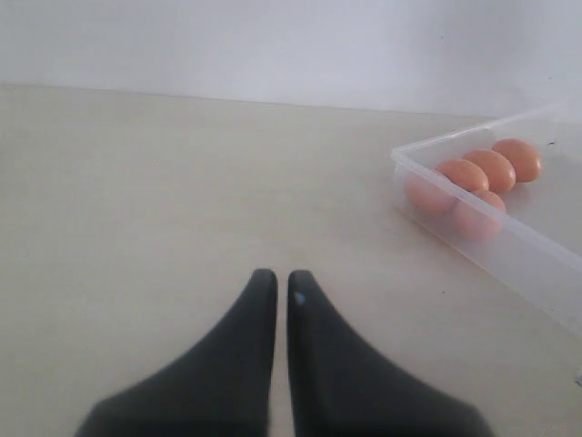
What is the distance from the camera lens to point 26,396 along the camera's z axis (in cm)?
28.9

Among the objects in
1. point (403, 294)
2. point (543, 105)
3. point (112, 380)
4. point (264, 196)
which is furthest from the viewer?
point (543, 105)

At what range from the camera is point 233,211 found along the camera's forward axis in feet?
1.453

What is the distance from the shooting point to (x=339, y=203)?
0.458 meters

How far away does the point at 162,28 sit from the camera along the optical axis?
626 millimetres

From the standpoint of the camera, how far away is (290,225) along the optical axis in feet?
1.402

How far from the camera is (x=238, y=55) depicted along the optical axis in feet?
2.116

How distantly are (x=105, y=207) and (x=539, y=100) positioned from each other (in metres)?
0.635

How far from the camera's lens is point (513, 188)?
49.2 centimetres

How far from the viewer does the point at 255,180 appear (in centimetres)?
49.2

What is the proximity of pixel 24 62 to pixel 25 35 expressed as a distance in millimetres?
42

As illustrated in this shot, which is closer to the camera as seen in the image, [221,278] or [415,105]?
[221,278]

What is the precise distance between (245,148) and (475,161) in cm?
26.3

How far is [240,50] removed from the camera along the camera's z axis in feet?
2.103

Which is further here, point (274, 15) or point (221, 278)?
point (274, 15)

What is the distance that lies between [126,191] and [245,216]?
12.9 centimetres

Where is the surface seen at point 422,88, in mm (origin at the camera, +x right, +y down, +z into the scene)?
(200, -165, 677)

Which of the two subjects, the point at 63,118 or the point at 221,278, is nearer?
the point at 221,278

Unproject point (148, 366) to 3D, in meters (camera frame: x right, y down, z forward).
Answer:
(-0.095, 0.113, 0.304)

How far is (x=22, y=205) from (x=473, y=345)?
0.418m

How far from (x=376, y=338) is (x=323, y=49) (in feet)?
1.453

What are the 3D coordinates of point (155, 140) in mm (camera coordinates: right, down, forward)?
(-166, -72, 558)

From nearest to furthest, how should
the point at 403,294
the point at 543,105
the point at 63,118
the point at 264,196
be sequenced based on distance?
the point at 403,294 → the point at 264,196 → the point at 63,118 → the point at 543,105
